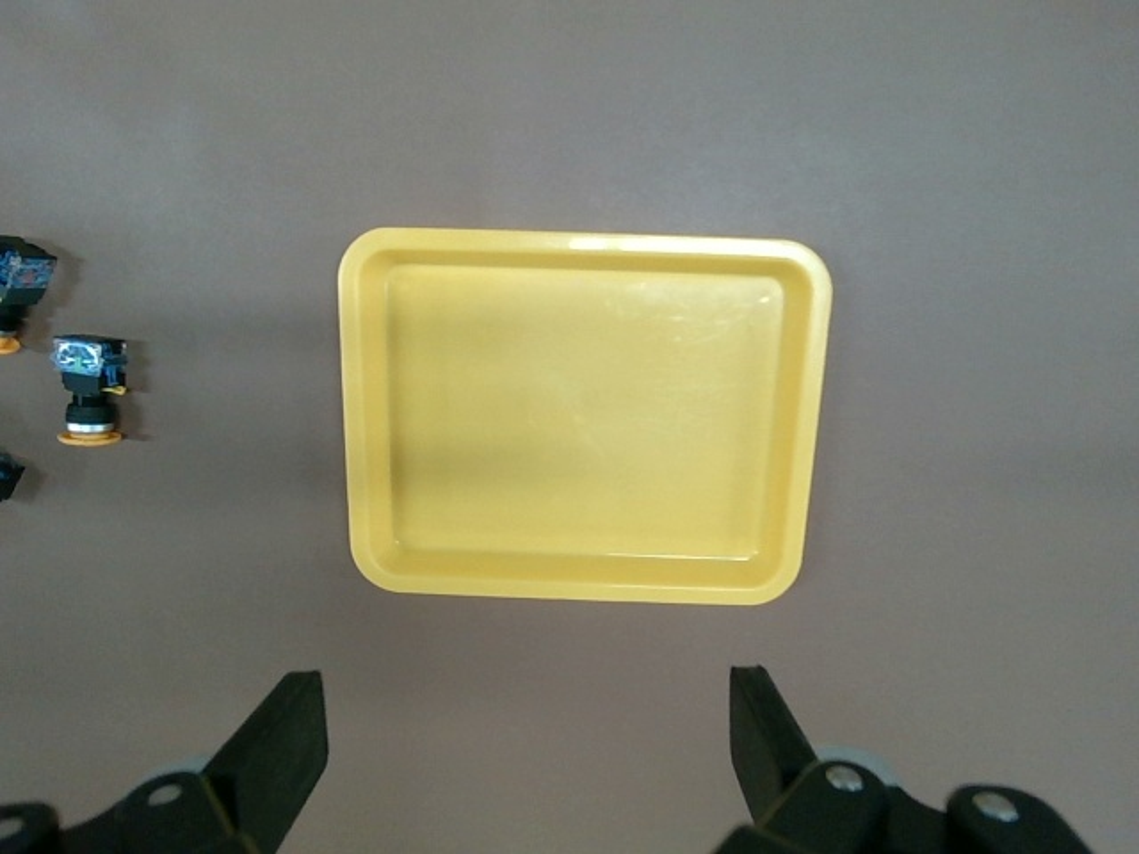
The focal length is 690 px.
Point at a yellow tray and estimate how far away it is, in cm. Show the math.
Location: (582, 410)
Endpoints: (346, 408), (816, 424)
Span in pixels = sqrt((816 - 346)^2 + (424 - 408)^2) = 470 px
Actual span ≈ 33.0 cm
Distance from the camera = focal length * actual span / span in pixels = 690 * 33.0 / 470 = 48.4 cm
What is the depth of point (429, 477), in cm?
52.4
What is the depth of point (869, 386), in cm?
49.9
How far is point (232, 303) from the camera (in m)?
0.498
